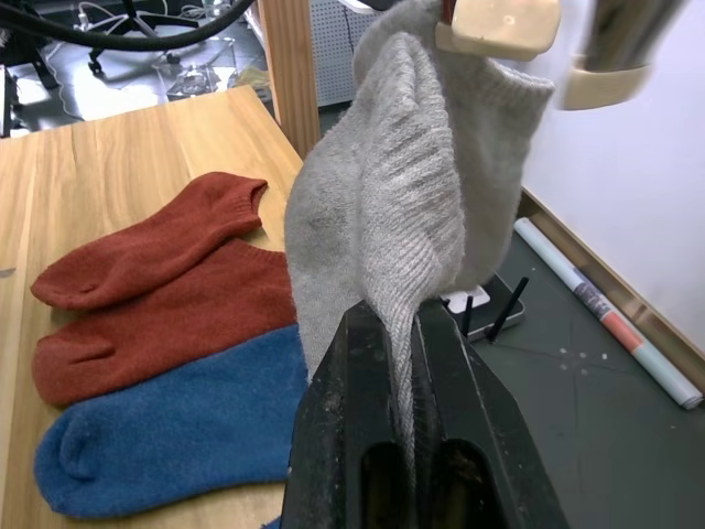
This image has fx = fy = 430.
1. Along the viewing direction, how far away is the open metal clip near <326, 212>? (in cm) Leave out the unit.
Not in the image
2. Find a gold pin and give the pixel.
No gold pin in this image
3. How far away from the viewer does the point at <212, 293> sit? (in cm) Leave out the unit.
30.6
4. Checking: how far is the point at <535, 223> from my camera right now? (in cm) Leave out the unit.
123.8
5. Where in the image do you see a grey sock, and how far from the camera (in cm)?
<408, 198>, 8.8 cm
